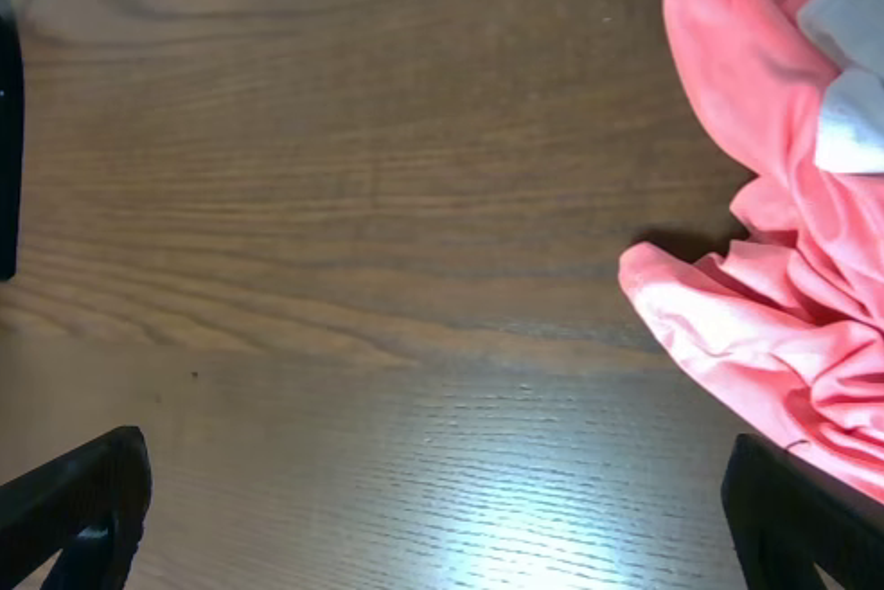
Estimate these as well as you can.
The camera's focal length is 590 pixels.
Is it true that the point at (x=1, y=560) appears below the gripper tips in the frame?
Yes.
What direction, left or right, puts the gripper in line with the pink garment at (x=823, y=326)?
I'd say right.
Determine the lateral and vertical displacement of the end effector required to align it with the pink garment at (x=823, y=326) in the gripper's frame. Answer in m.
The gripper should go 0.142 m right and 0.039 m down.
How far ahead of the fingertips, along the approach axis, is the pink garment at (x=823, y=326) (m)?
0.114 m forward.
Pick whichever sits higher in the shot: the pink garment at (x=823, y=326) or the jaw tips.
The pink garment at (x=823, y=326) is higher in the shot.
